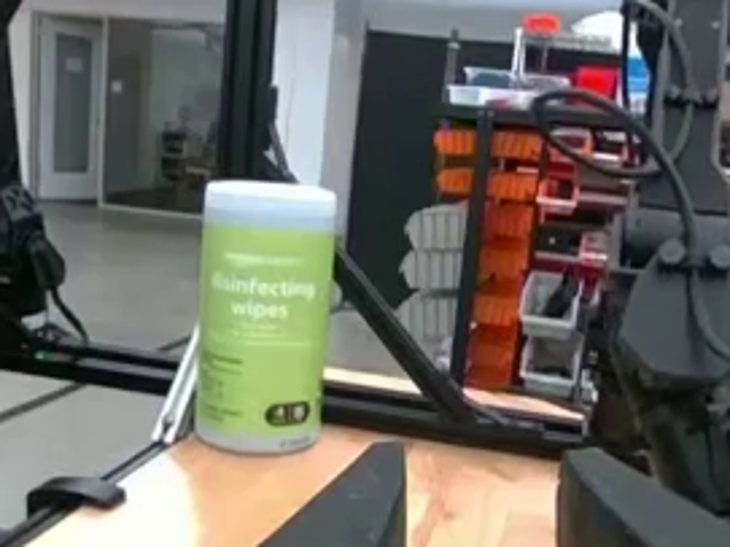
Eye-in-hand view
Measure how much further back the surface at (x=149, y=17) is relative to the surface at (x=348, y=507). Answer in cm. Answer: About 518.1 cm.
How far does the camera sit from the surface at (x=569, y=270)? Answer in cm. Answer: About 274.2 cm.
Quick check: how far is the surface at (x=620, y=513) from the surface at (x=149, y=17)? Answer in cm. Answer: About 555.0 cm.
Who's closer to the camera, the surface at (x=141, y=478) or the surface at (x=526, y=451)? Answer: The surface at (x=141, y=478).
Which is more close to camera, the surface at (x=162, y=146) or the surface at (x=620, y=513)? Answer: The surface at (x=620, y=513).
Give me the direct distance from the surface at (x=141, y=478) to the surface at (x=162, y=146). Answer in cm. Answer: About 487.0 cm.
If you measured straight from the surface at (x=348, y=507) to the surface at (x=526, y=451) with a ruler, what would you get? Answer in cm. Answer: About 70.8 cm.
